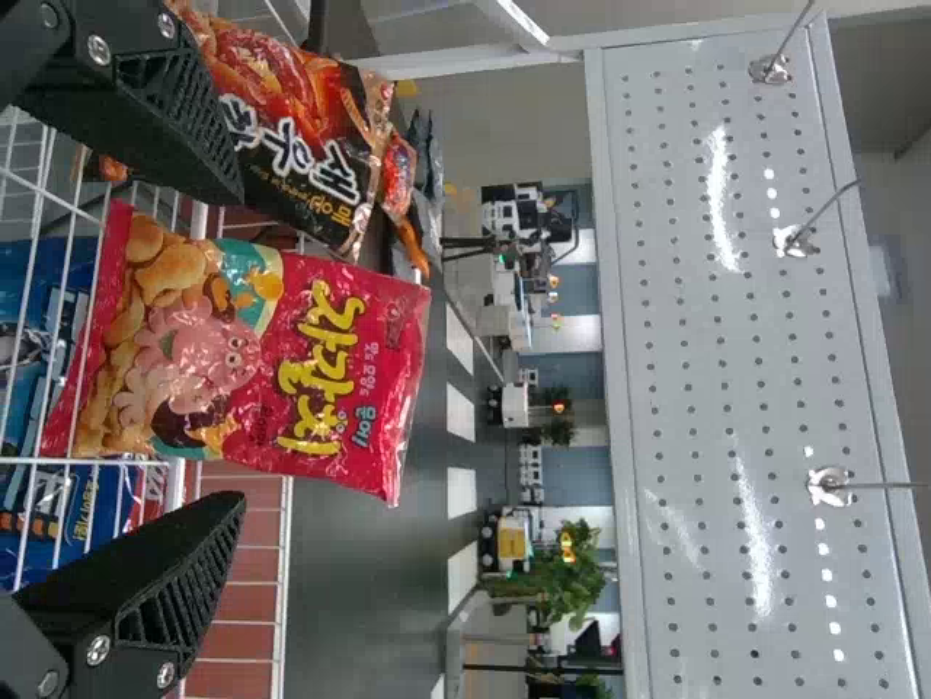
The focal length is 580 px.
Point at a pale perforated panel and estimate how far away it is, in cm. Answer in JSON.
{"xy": [744, 364], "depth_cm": 40.3}
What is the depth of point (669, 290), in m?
0.421
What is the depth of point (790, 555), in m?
0.373
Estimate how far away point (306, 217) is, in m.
0.440
